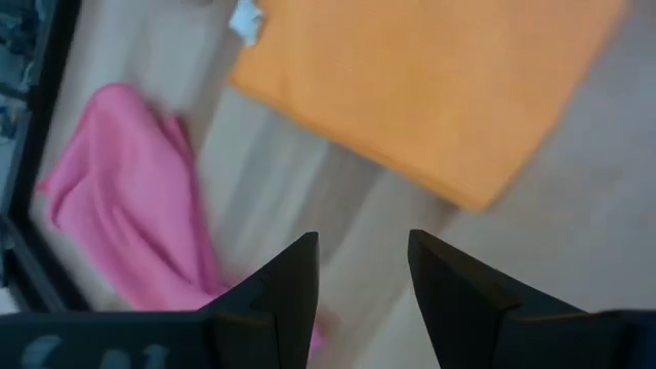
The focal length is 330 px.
What depth would a depth sensor at the camera report for the spot at [344, 190] in inches? Answer: Approximately 7.5 inches.
i need the depth for the spot at [149, 23]
Measure in inches. Answer: Approximately 10.9 inches.
Tell me the distance from the viewpoint to the spot at [504, 16]. Measure in inches. Answer: Approximately 5.9 inches.
Distance of the spot at [263, 51] from the lens in inches? Answer: Approximately 8.3 inches.
Answer this for the image: the spot at [46, 48] closer to the camera than the spot at [189, 244]? True or false? Answer: False.
how far the spot at [344, 190] from the spot at [46, 48]
Measure in inches. Answer: Approximately 14.0 inches.
